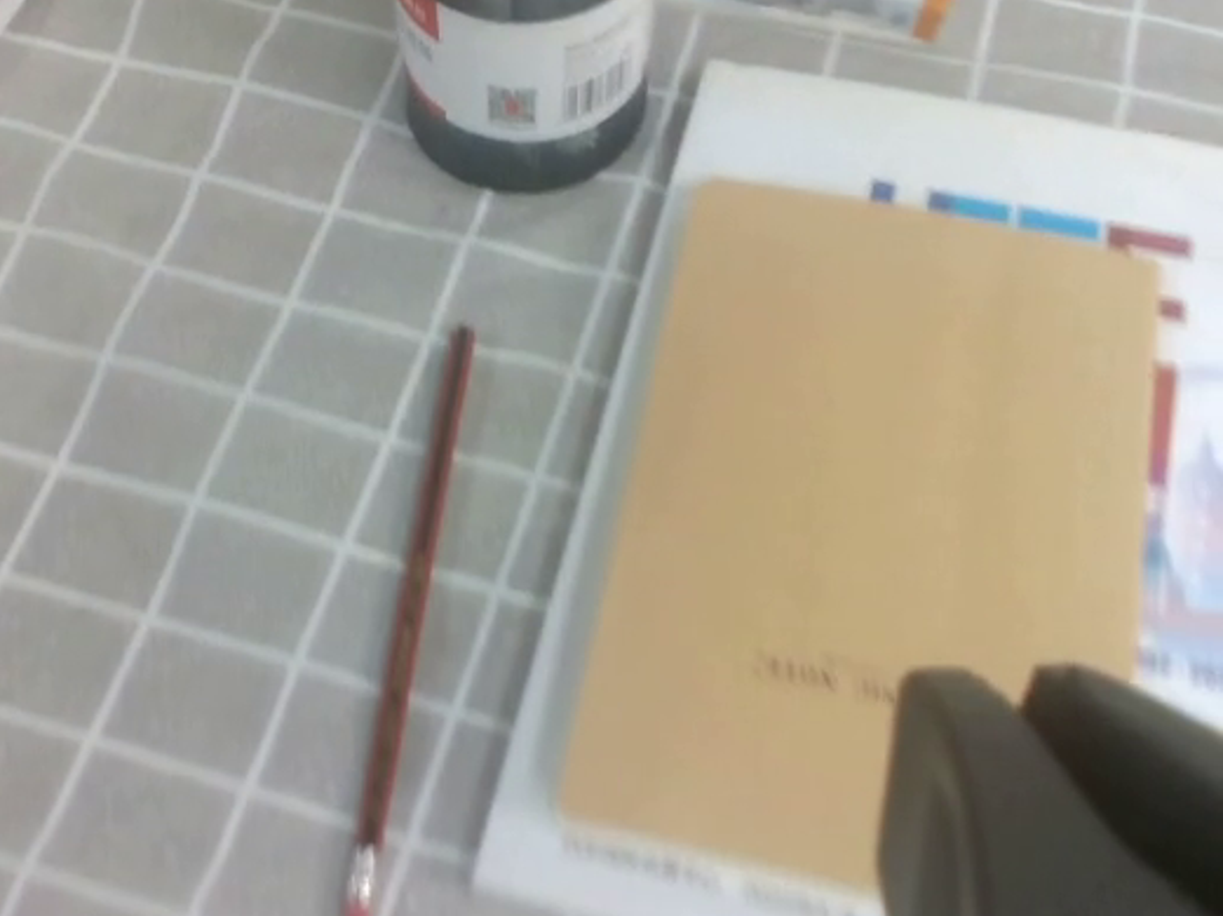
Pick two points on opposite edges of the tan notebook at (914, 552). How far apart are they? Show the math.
Actual size: about 14.1 cm
Endpoints: (628, 489), (1139, 602)
Size in pixels = sqrt((1139 - 628)^2 + (602 - 489)^2) = 523 px
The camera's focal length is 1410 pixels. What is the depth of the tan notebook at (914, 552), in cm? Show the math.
Depth = focal length * actual size / size in pixels = 1410 * 14.1 / 523 = 38.0 cm
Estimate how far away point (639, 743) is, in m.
0.367
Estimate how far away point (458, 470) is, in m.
0.437
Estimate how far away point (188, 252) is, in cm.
48.0
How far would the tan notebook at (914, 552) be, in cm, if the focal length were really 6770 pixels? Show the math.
Depth = focal length * actual size / size in pixels = 6770 * 14.1 / 523 = 182.5 cm
